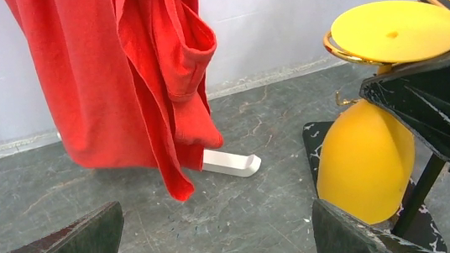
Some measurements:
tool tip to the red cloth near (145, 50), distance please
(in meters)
It's 0.18 meters.
